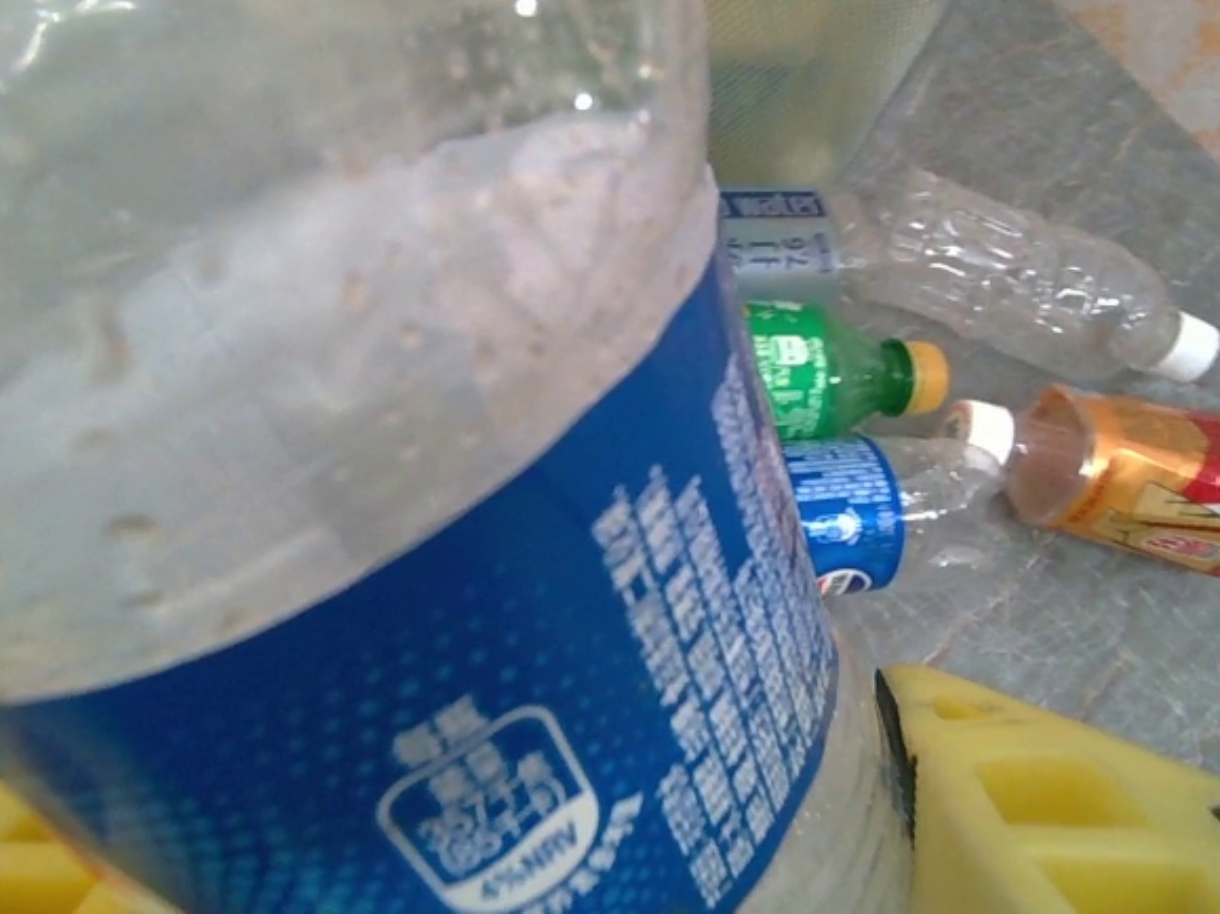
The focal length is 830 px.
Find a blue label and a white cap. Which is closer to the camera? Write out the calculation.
Blue label: pixel (848, 498), depth ≈ 27.3 cm
White cap: pixel (1195, 350), depth ≈ 36.7 cm
Comparison: 27.3 < 36.7
Answer: blue label
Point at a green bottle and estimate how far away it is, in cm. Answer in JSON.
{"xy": [829, 375], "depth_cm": 30.2}
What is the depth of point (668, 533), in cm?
5.7
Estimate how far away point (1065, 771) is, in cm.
6.8
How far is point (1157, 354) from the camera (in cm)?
36.7
